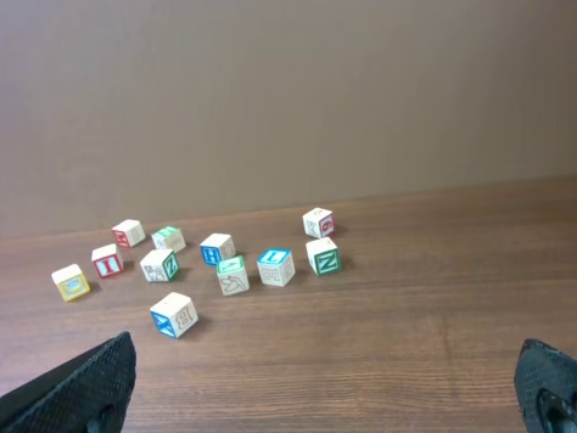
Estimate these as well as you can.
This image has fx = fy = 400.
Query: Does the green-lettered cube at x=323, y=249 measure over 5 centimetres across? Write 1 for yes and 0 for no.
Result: 0
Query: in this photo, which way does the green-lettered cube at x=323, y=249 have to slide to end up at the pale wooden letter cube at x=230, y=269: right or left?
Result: left
